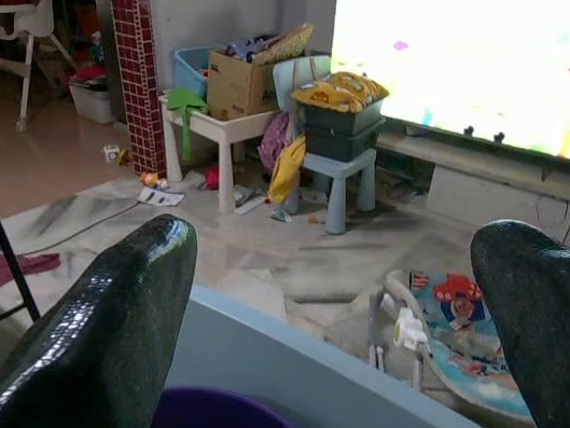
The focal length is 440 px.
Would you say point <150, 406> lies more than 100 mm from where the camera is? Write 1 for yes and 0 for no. 0
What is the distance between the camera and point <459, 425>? 36.2 cm.
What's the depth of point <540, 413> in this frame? 7.5 cm.
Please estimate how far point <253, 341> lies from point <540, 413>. 39.5 cm.
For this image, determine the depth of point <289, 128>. 183.5 cm.
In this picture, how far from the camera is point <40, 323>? 6.1 cm.
